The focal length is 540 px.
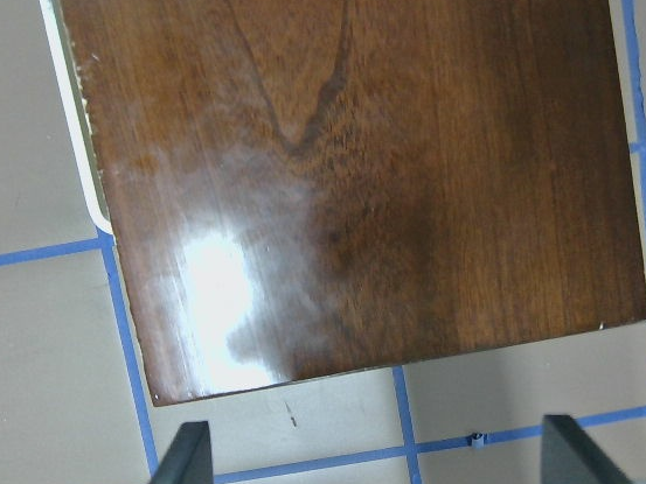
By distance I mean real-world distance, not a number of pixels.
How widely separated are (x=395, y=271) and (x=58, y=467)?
0.427 metres

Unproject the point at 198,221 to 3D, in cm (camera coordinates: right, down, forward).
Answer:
(-6.3, -1.1, 27.4)

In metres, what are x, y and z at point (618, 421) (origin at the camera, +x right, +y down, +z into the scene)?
(0.275, 0.167, 0.501)

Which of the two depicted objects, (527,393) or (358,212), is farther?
(527,393)

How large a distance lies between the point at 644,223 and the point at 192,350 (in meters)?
0.413

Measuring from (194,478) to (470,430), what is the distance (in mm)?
426

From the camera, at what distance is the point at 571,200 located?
0.266 meters

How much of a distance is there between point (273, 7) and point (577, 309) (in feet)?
0.696

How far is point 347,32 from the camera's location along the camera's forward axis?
0.260m

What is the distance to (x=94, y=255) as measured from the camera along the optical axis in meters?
0.494

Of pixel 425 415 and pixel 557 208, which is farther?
pixel 425 415

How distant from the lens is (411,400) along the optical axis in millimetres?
502

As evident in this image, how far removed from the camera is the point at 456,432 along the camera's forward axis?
50.3 centimetres

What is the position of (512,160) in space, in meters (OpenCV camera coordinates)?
(0.093, -0.040, 0.265)

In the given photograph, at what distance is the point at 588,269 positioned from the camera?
0.270m

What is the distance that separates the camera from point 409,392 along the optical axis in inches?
19.73

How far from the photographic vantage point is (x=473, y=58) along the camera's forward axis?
0.260 m

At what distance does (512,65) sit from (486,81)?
0.014 m

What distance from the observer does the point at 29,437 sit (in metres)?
0.517

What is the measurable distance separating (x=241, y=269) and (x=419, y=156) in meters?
0.106
